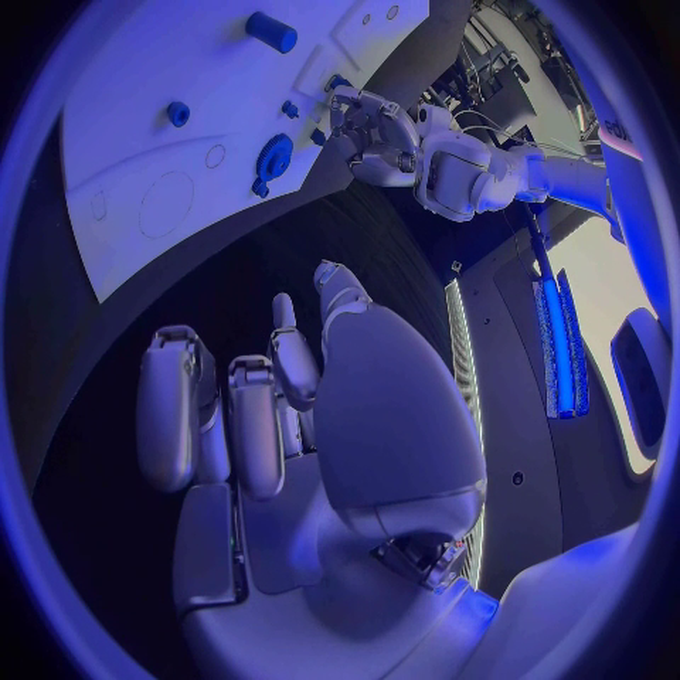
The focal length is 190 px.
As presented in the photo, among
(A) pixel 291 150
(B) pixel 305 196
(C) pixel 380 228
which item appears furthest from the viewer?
(C) pixel 380 228

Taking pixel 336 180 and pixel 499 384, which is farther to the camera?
pixel 499 384

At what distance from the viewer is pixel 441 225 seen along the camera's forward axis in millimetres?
2094

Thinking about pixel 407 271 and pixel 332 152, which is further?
pixel 407 271

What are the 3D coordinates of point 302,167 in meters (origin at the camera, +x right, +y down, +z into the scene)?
(-0.064, -0.269, 0.313)

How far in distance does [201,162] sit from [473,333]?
2289 mm

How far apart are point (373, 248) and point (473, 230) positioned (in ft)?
5.840

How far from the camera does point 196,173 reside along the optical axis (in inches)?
5.22

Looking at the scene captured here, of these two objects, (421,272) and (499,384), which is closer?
(499,384)

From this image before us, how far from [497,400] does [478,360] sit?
41.1 centimetres

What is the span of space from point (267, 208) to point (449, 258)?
8.511ft

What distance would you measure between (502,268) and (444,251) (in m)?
0.810

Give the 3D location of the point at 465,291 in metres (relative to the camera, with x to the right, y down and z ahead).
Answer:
(1.705, -0.510, 2.136)

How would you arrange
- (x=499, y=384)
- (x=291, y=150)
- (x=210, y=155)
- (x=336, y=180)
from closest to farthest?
(x=210, y=155) → (x=291, y=150) → (x=336, y=180) → (x=499, y=384)

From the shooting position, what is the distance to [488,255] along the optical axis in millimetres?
2113

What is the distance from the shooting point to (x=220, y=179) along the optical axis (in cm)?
16.9

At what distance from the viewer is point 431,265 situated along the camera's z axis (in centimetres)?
228.8

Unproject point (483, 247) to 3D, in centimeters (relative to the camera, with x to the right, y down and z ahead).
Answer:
(208.0, -103.8, 208.2)

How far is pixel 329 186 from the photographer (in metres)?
0.557

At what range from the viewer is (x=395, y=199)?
6.780 ft

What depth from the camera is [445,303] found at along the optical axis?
2.249 metres

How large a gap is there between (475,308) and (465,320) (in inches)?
7.66

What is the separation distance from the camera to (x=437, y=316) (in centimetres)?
189.2
